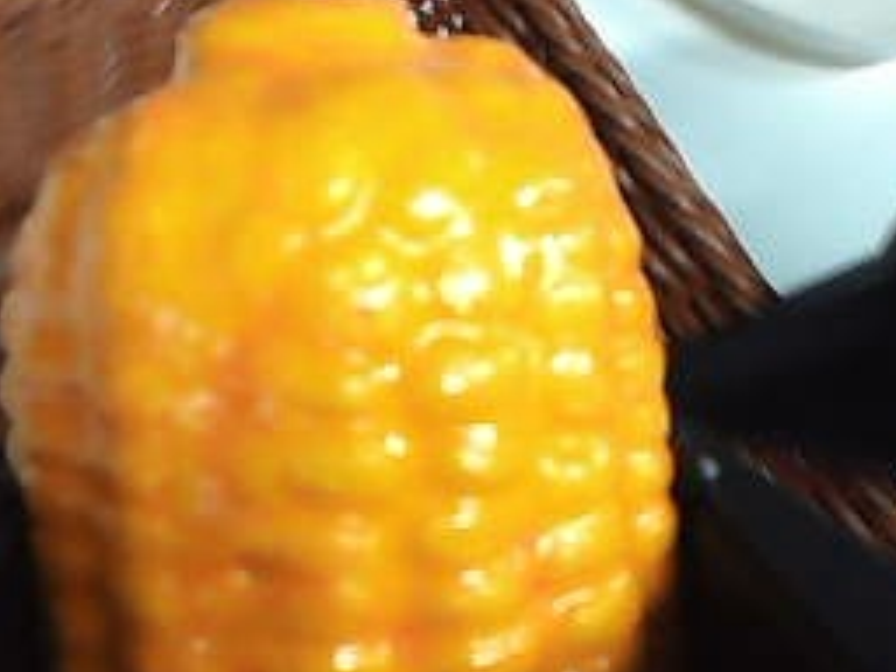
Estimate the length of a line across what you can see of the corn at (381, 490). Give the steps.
Physical size ≈ 4.5 cm
Edge pixels: (28, 510), (671, 475)
Apparent size = √((671 - 28)² + (510 - 475)²) = 644 px
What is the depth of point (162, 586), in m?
0.100
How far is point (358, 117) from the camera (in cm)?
10.1
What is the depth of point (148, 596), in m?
0.101
